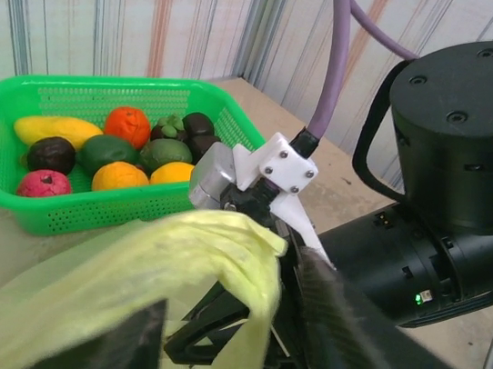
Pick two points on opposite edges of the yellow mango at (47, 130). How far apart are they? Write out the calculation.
Physical size ≈ 11.3 cm
Endpoints: (13, 127), (94, 136)
Size in the image = sqrt((94 - 13)^2 + (136 - 127)^2) = 81 px
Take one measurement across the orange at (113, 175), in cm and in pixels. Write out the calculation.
Physical size ≈ 6.4 cm
Endpoints: (93, 177), (144, 172)
Size in the image = sqrt((144 - 93)^2 + (177 - 172)^2) = 51 px
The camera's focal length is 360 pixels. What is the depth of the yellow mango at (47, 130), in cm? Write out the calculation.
Depth = focal length * physical size / size in the image = 360 * 11.3 / 81 = 50.2 cm
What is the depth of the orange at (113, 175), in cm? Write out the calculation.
Depth = focal length * physical size / size in the image = 360 * 6.4 / 51 = 45.2 cm
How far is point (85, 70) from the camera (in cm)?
66.9
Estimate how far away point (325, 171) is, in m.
0.705
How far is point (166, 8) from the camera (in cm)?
71.1
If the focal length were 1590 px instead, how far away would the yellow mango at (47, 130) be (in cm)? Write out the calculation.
Depth = focal length * physical size / size in the image = 1590 * 11.3 / 81 = 221.8 cm
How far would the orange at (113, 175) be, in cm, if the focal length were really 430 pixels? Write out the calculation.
Depth = focal length * physical size / size in the image = 430 * 6.4 / 51 = 54.0 cm
